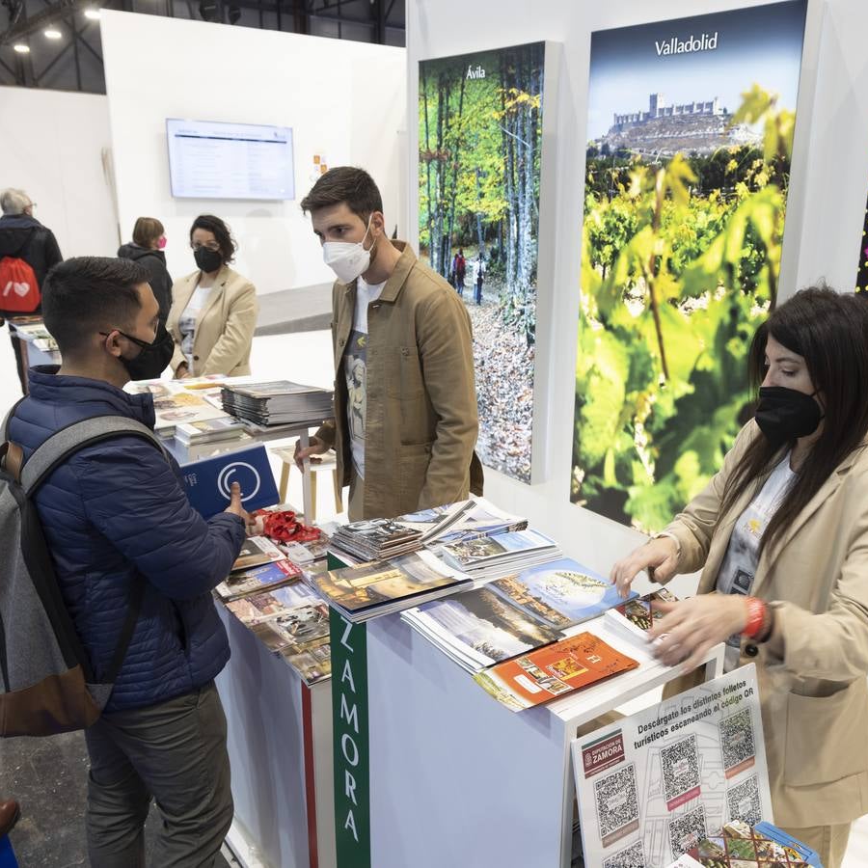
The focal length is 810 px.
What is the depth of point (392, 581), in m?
1.475
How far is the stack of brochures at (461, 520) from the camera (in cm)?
179.3
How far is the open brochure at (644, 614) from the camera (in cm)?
140.4
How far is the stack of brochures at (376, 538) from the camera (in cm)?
165.7
